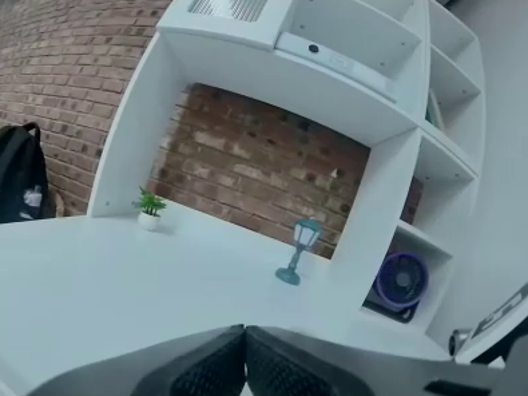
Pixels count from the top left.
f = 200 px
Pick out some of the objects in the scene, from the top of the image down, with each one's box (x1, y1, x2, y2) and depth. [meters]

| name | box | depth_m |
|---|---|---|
| small green potted plant | [134, 187, 167, 231] | 0.507 |
| white flower pot | [138, 211, 160, 231] | 0.518 |
| teal lantern lamp | [275, 218, 321, 286] | 0.517 |
| purple fan | [376, 252, 428, 310] | 0.451 |

